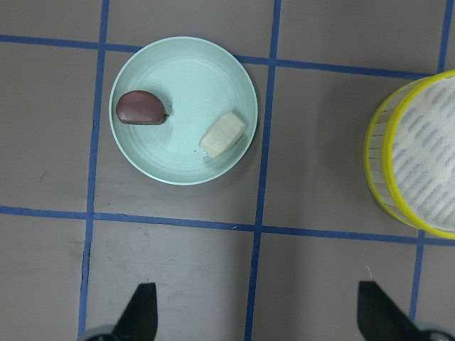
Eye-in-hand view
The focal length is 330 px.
[request] After a 90-degree clockwise rotation of the image, is the cream bun at (222, 134) positioned above or below the brown bun at (142, 109)? Return JSON.
[reply] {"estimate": "below"}
[request] Which direction, left or right as seen in the image, should the brown bun at (142, 109) be nudged to get it closer to the cream bun at (222, 134)? Return JSON.
[reply] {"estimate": "right"}
